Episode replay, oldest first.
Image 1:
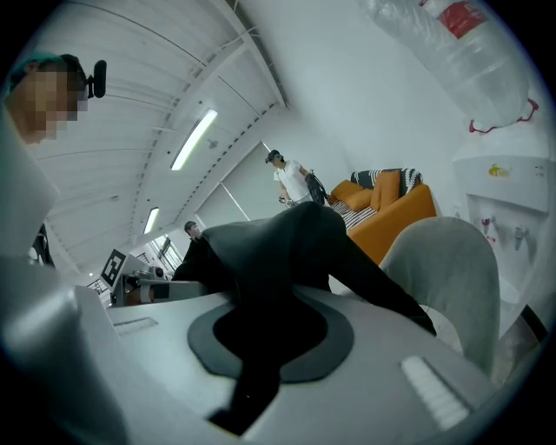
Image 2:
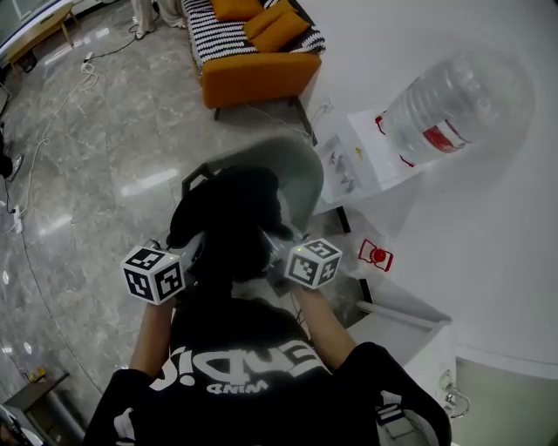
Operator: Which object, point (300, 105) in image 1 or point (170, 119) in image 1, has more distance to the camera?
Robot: Point (300, 105) in image 1.
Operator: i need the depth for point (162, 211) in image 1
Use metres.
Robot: 3.2 m.
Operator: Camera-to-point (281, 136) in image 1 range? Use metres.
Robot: 2.8 m.
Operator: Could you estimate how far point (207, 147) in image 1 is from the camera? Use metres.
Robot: 2.5 m.
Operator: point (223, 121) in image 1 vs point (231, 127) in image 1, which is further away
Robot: Point (231, 127) in image 1.
